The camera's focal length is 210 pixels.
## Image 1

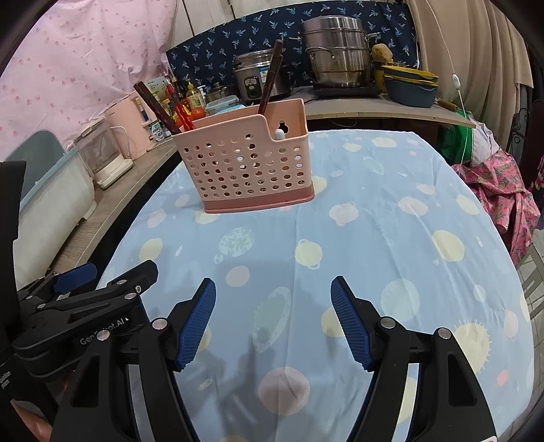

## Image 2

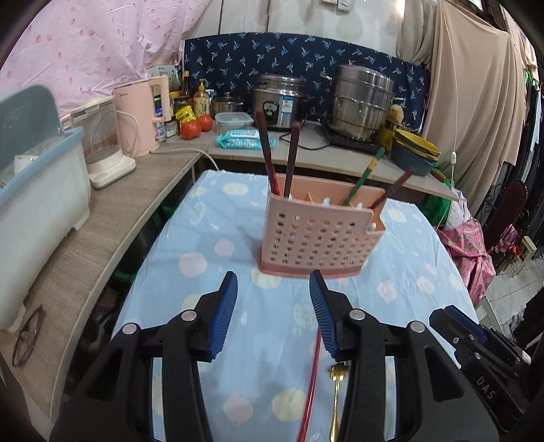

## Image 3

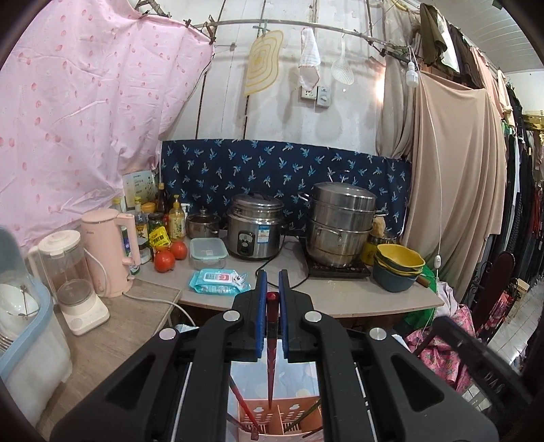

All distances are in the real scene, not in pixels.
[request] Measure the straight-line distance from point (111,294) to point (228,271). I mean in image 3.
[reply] roughly 0.415m
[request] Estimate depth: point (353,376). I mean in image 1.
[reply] roughly 0.143m
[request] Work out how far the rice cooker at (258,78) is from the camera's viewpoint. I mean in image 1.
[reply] roughly 0.736m
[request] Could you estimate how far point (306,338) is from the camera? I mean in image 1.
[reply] roughly 0.180m
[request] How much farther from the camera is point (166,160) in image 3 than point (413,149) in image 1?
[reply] 0.656m
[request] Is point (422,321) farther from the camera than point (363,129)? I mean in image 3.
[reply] no
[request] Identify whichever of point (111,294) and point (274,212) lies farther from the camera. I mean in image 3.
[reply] point (274,212)
